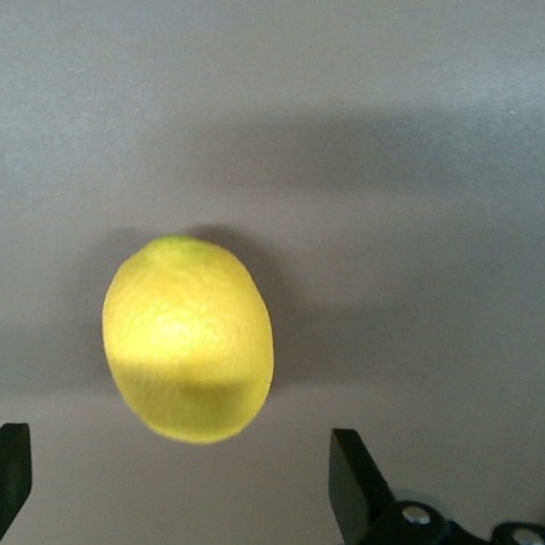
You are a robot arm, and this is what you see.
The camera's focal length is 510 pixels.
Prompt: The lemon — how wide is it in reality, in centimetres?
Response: 6.0 cm.

